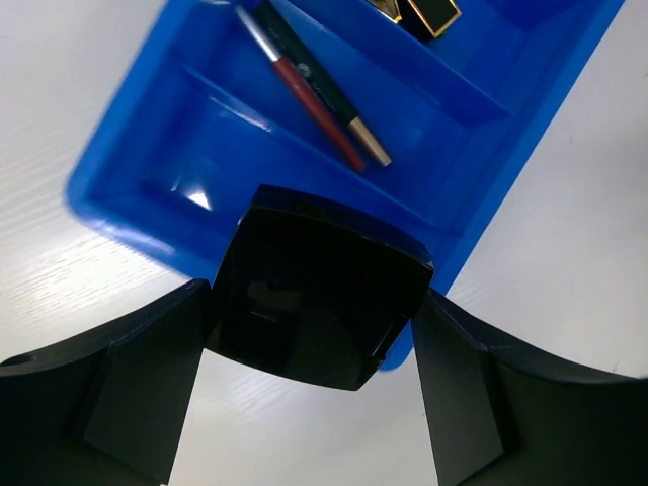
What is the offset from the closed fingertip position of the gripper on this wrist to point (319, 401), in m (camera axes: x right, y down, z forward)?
(0.002, 0.107, 0.168)

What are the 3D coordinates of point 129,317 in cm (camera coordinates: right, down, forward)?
(-5.2, 1.9, 10.5)

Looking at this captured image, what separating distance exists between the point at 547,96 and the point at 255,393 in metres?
0.278

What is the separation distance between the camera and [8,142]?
24.8 cm

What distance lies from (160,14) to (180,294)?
0.132 m

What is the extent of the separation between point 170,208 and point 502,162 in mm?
210

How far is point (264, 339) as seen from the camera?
5.44 inches

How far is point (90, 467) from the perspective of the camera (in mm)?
77

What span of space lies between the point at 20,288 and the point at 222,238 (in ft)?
0.452

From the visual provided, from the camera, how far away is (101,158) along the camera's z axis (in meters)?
0.183

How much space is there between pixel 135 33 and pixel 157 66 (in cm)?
9.5

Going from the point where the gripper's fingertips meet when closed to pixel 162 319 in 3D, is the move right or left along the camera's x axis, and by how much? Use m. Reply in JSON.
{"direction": "left", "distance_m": 0.037}

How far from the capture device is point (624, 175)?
33.2 centimetres

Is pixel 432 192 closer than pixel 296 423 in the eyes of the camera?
Yes

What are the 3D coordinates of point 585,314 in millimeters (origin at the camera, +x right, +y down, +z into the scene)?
(232, 60, 350)

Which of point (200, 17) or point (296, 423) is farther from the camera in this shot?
point (296, 423)

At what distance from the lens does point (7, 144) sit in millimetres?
248

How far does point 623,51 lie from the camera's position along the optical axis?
0.312 meters

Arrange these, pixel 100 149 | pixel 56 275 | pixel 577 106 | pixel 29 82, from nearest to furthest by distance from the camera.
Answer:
pixel 100 149
pixel 29 82
pixel 56 275
pixel 577 106

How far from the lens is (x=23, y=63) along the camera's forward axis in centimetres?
24.2

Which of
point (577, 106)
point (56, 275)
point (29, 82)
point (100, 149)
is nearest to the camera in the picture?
point (100, 149)

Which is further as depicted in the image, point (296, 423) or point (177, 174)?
point (296, 423)

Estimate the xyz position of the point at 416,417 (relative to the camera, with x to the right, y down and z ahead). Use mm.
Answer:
(79, 145, 337)

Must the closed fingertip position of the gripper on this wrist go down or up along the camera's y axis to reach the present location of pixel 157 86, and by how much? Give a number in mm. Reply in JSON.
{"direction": "up", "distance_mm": 95}

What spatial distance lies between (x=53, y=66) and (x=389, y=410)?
0.345 meters

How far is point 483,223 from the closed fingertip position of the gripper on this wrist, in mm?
125

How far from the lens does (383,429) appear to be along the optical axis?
0.332m
